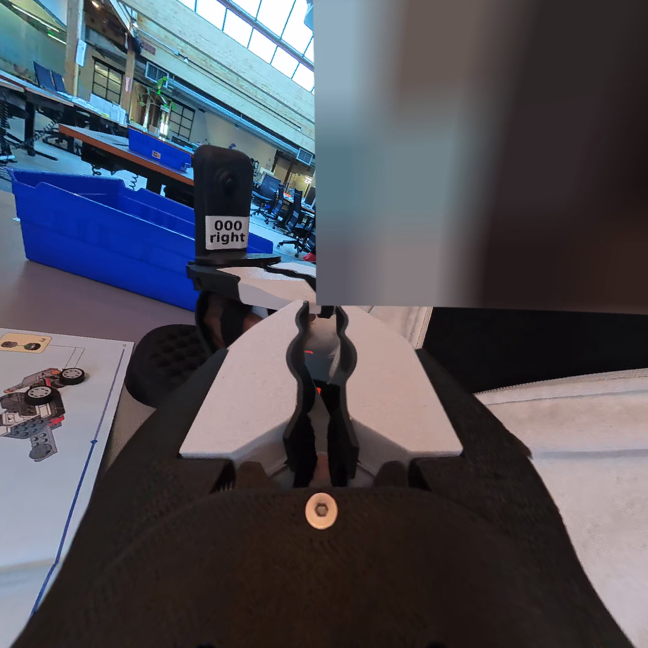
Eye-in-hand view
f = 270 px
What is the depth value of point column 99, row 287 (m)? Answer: 0.346 metres.
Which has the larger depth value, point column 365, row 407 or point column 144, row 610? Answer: That would be point column 365, row 407.
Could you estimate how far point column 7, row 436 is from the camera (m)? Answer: Depth: 0.167 metres.
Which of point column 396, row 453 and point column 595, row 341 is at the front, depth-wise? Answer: Looks like point column 396, row 453.
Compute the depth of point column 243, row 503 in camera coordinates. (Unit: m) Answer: About 0.050 metres.
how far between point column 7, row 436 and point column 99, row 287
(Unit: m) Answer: Around 0.233 metres.
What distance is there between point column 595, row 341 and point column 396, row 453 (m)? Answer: I'd say 0.212 metres.
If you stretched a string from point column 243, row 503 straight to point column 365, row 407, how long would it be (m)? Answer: Around 0.036 metres, point to point.
